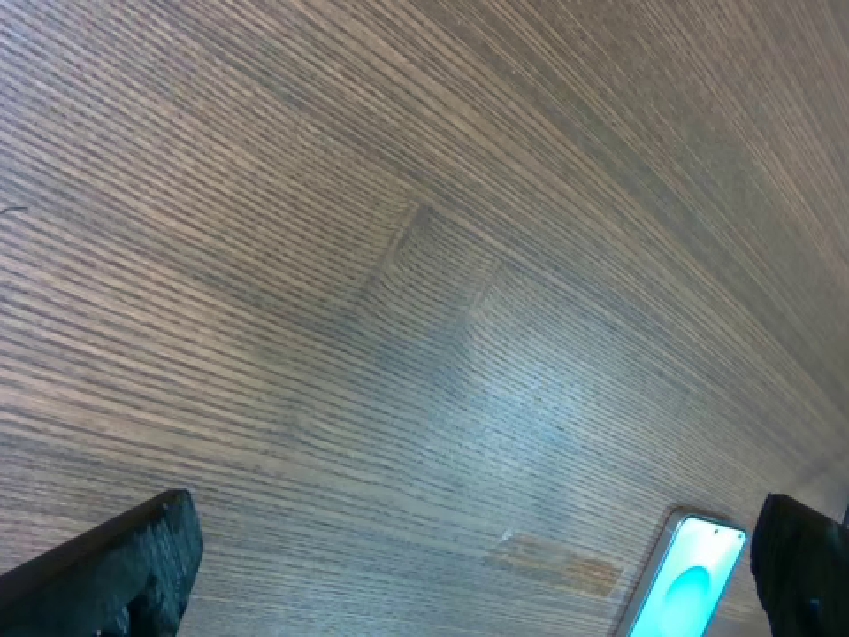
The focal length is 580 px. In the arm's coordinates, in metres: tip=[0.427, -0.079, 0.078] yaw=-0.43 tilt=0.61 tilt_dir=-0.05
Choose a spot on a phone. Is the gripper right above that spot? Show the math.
Phone: pixel (694, 558)
Where the gripper would land: (313, 368)
Error right in the image ≈ 0.188 m
Error up in the image ≈ -0.135 m
Image right, in the arm's axes = (cos(yaw), sin(yaw)) = (cos(-0.43), sin(-0.43)) = (0.909, -0.417)
Image up, in the arm's axes = (-sin(yaw), cos(yaw)) = (0.417, 0.909)
Move = error right × image right + error up × image up = 0.188 × (0.909, -0.417) + (-0.135) × (0.417, 0.909) = (0.115, -0.201) m
New position = tip + move = (0.427, -0.079) + (0.115, -0.201) = (0.542, -0.280) m
Length of the move = √(0.115² + (-0.201)²) = 0.232 m
Lined up (within 0.02 m)? 0.232 ≥ 0.02, so no
